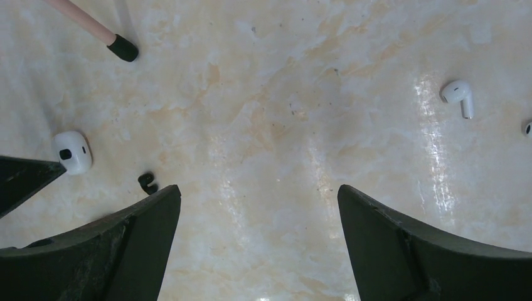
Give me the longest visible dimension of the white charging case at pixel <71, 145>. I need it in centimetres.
around 5.3 centimetres

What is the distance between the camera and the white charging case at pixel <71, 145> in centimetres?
around 32.4 centimetres

